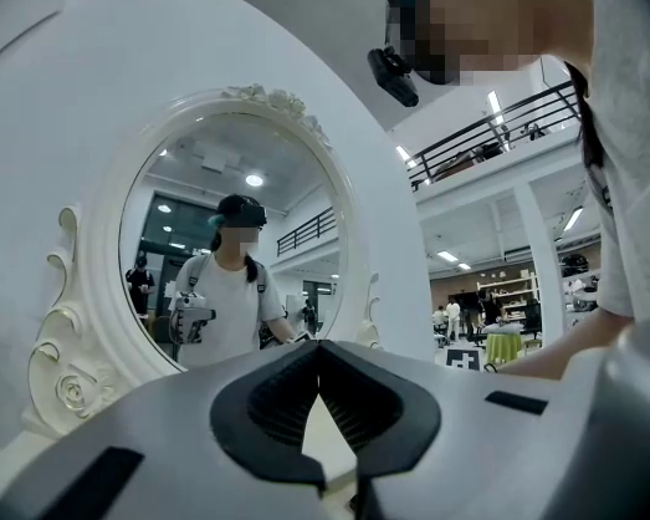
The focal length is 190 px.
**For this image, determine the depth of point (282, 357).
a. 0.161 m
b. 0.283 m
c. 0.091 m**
c

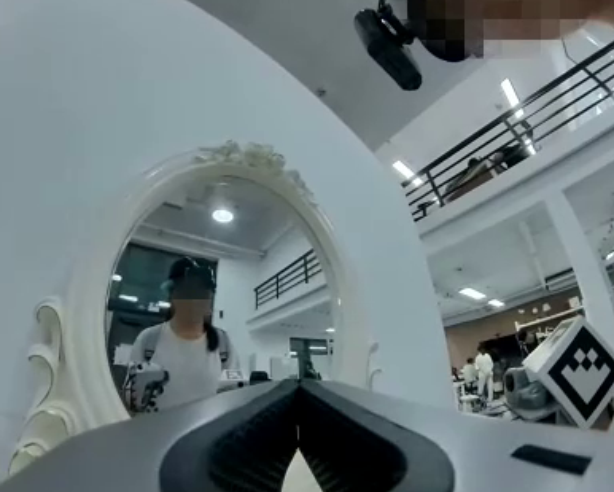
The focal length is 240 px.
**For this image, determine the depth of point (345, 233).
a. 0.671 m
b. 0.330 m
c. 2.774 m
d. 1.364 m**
a

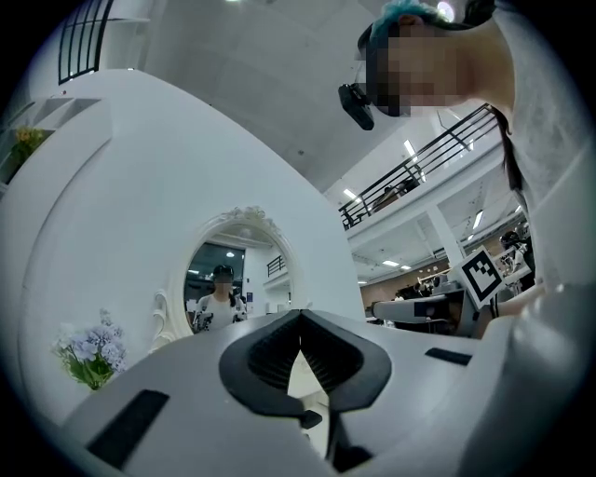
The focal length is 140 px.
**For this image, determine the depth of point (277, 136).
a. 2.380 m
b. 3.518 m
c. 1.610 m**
b

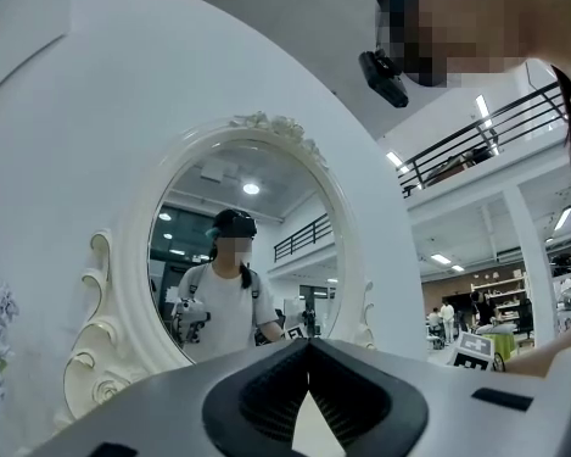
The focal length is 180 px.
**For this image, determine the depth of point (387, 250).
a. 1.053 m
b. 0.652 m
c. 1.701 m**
b

